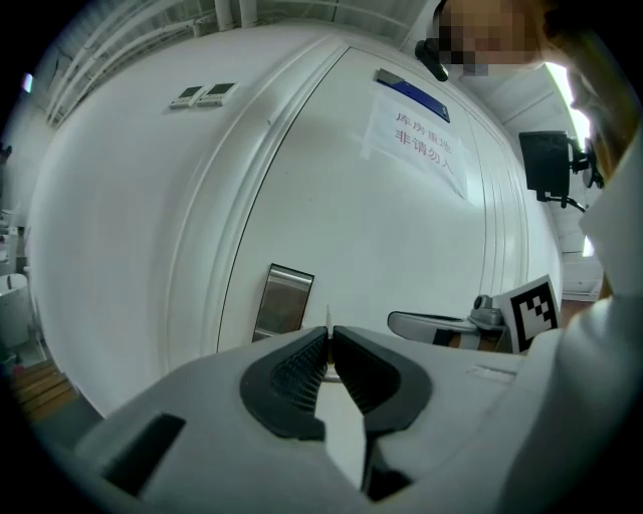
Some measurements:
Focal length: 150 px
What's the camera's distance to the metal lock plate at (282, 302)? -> The metal lock plate at (282, 302) has a depth from the camera of 220 mm.
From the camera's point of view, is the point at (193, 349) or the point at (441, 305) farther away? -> For the point at (441, 305) versus the point at (193, 349), the deeper object is the point at (441, 305).
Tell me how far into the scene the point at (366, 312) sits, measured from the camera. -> As far as I can tell, the point at (366, 312) is 246 mm from the camera.
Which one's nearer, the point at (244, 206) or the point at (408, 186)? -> Of the point at (244, 206) and the point at (408, 186), the one in front from the camera's view is the point at (244, 206).
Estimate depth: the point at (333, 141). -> The camera sees the point at (333, 141) at a depth of 257 mm.
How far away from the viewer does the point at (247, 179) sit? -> The point at (247, 179) lies at roughly 226 mm from the camera.
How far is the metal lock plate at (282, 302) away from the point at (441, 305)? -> The distance separating the metal lock plate at (282, 302) and the point at (441, 305) is roughly 320 mm.
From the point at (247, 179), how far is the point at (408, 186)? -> Measured in 3D, the distance from the point at (247, 179) to the point at (408, 186) is 309 mm.
